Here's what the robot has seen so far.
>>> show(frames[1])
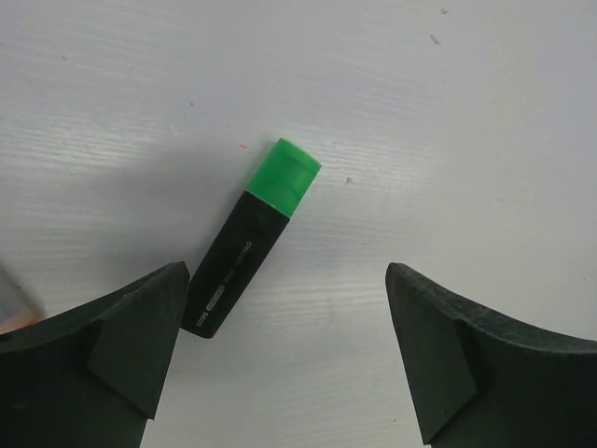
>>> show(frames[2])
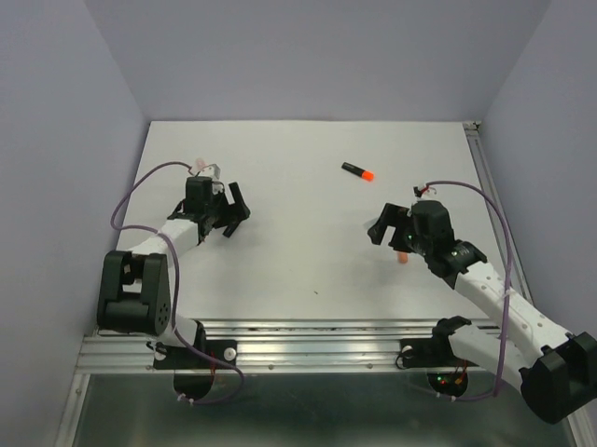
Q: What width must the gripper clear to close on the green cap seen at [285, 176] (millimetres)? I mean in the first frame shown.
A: 25 mm
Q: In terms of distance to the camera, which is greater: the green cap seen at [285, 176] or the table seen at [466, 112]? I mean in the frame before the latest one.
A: the table
